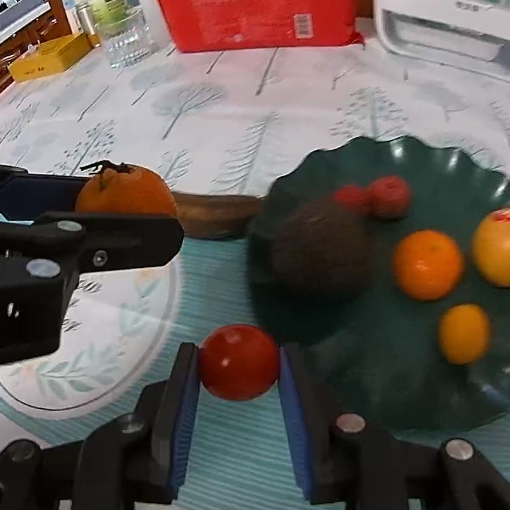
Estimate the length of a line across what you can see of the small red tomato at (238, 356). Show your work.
Actual span ≈ 2.5 cm
Edges: (238, 324), (238, 400)
Apparent span = 400 - 324 = 76 px
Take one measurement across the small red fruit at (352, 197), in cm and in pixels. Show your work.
Actual span ≈ 2.7 cm
Edges: (337, 188), (370, 207)
Apparent span = √((370 - 337)² + (207 - 188)²) = 38 px
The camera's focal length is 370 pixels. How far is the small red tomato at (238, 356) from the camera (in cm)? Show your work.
Distance = focal length · actual span / apparent span = 370 · 2.5 / 76 = 12.2 cm
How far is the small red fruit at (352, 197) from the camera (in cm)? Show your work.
Distance = focal length · actual span / apparent span = 370 · 2.7 / 38 = 26.3 cm
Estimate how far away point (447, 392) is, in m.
0.180
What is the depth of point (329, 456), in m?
0.070
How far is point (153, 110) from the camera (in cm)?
43.0
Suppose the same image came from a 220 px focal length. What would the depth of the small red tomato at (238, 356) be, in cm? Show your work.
Distance = focal length · actual span / apparent span = 220 · 2.5 / 76 = 7.2 cm
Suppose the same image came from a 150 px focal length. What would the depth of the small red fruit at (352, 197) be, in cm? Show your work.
Distance = focal length · actual span / apparent span = 150 · 2.7 / 38 = 10.7 cm
